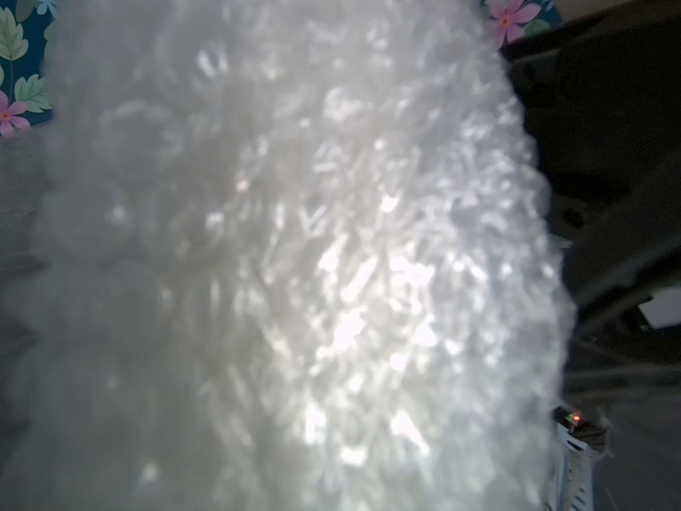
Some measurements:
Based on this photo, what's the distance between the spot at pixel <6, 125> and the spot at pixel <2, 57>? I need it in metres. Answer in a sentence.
The direct distance between the spot at pixel <6, 125> and the spot at pixel <2, 57> works out to 0.084 metres.

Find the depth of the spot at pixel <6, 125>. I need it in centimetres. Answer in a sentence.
In camera coordinates, the spot at pixel <6, 125> has a depth of 35.0 centimetres.

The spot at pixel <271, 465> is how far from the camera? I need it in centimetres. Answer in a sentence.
The z-distance from the camera to the spot at pixel <271, 465> is 4.2 centimetres.

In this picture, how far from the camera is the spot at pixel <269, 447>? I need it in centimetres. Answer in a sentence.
The camera is separated from the spot at pixel <269, 447> by 4.3 centimetres.

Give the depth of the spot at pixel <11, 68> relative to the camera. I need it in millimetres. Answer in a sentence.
The spot at pixel <11, 68> is at a depth of 328 millimetres.

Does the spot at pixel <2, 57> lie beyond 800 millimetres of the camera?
no

